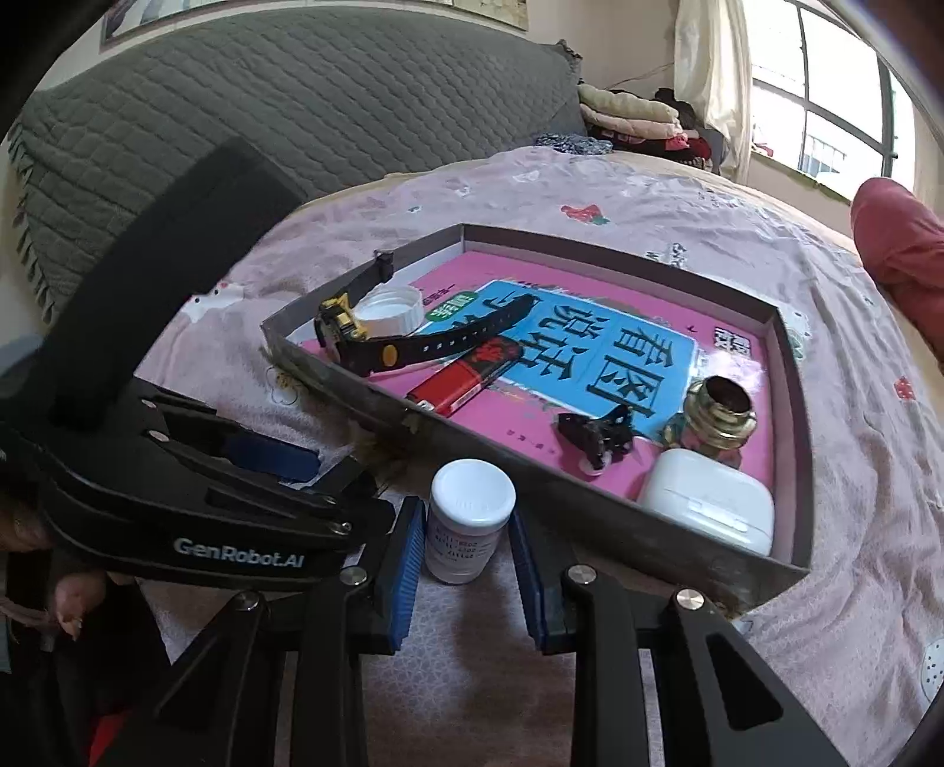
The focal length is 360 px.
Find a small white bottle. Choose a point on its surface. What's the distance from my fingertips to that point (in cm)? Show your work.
Where the fingertips would meet: at (471, 512), depth: about 12.9 cm
Small white bottle: at (471, 520), depth: about 10.3 cm
Ahead = object depth - fingertip depth = 10.3 - 12.9 = -2.6 cm
Right of the fingertips: about 0.0 cm
Down from the fingertips: about -0.5 cm
Distance = sqrt(ahead^2 + right^2 + down^2) = sqrt((-2.6)^2 + 0.0^2 + (-0.5)^2) = 2.6 cm
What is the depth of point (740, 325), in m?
0.221
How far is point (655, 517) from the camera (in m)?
0.096
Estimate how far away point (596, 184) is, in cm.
54.2
